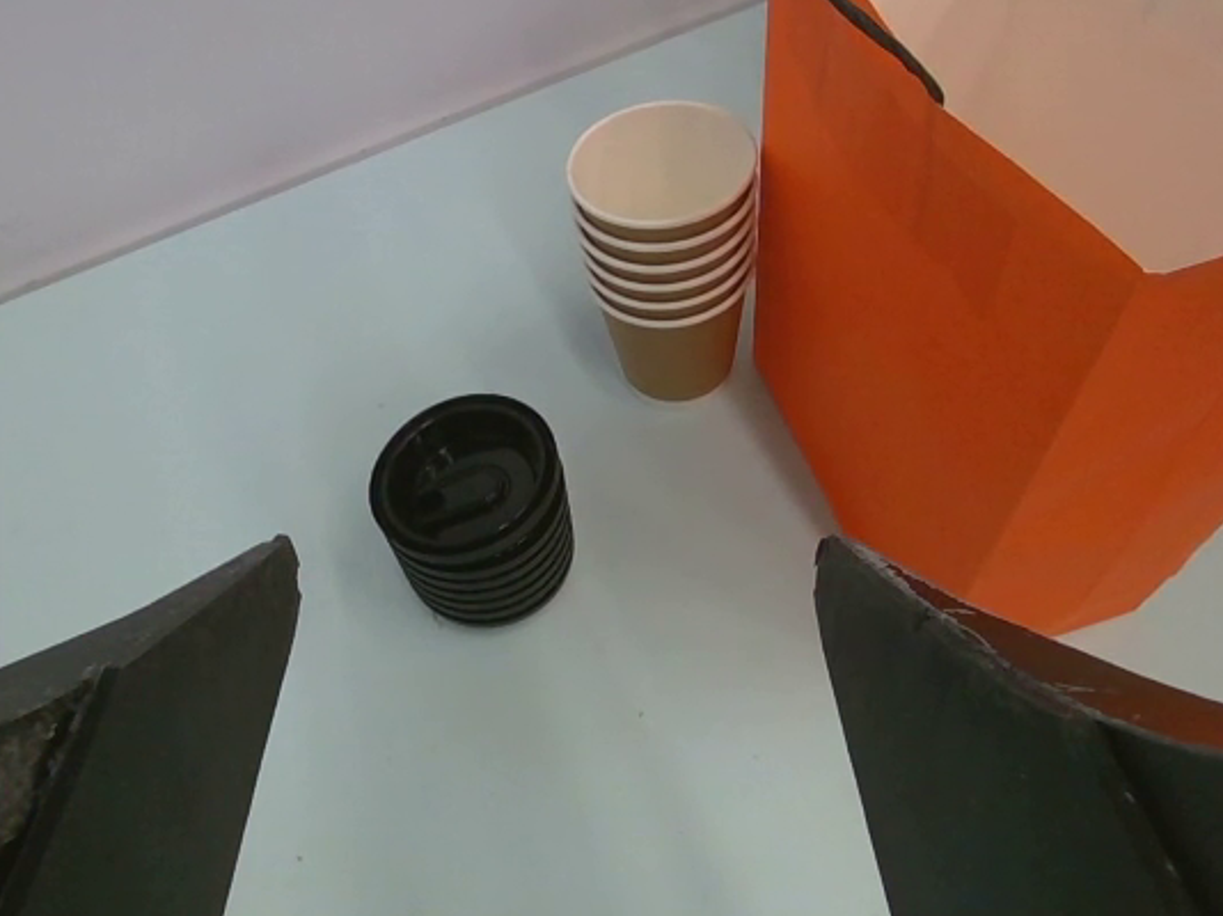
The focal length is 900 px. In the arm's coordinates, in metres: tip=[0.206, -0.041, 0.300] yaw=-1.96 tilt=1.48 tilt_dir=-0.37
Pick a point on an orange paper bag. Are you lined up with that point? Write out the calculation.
Orange paper bag: pixel (1020, 346)
Going straight down, the gripper lands at: (670, 866)
Error right in the image ≈ 0.120 m
Error up in the image ≈ 0.097 m
Image right, in the arm's axes = (cos(yaw), sin(yaw)) = (cos(-1.96), sin(-1.96)) = (-0.379, -0.925)
Image up, in the arm's axes = (-sin(yaw), cos(yaw)) = (0.925, -0.379)
Move = error right * image right + error up * image up = 0.120 * (-0.379, -0.925) + 0.097 * (0.925, -0.379) = (0.044, -0.148) m
Target = tip + move = (0.206, -0.041) + (0.044, -0.148) = (0.250, -0.189) m
Distance to move = sqrt(0.044^2 + (-0.148)^2) = 0.154 m
Lined up (within 0.02 m)? 0.154 >= 0.02, so no
